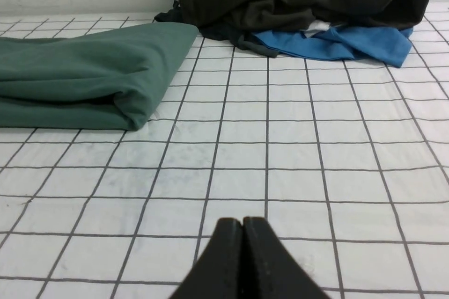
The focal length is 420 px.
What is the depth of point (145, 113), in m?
0.431
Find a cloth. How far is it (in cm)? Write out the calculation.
Location: (351, 43)
Endpoints: (258, 38), (410, 48)
Span in pixels = sqrt((410 - 258)^2 + (48 - 38)^2) = 152 px
True span: about 19.5 cm
Depth = focal length * true span / span in pixels = 420 * 19.5 / 152 = 53.9 cm
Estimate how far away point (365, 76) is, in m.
0.506
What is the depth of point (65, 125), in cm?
44.0
